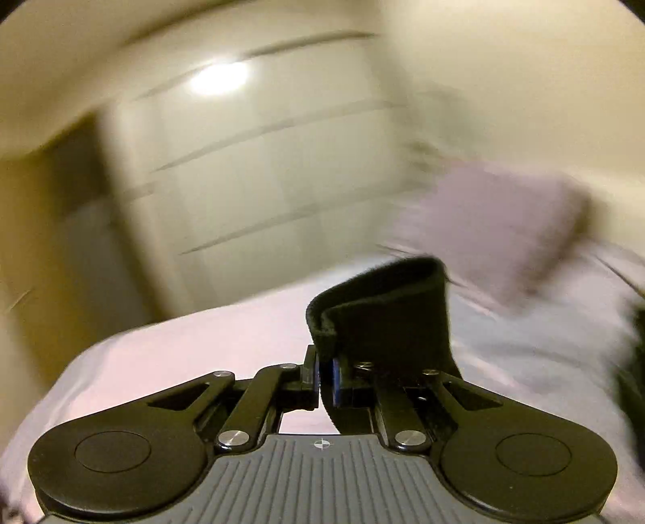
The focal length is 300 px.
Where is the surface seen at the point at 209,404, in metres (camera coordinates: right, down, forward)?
(-0.030, 0.034, 0.070)

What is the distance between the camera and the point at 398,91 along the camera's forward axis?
5.385ft

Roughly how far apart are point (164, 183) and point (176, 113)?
19.92 inches

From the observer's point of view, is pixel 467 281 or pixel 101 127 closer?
pixel 467 281

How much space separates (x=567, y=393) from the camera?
1.012 ft

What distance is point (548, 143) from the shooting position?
772 millimetres

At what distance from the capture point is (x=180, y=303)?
6.704 ft

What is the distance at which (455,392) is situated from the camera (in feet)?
0.252

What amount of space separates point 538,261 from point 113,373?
4.267 ft

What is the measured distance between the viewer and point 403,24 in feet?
4.052

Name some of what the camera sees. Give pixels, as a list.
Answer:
- garment [387,310]

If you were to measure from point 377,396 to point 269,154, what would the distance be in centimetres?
197.7

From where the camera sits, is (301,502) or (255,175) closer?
(301,502)

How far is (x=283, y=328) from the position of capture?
2.728 feet

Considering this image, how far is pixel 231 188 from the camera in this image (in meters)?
1.860

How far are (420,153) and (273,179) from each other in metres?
0.969

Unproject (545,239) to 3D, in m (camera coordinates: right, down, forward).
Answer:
(0.507, -0.086, 0.552)

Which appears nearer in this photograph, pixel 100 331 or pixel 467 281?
pixel 467 281
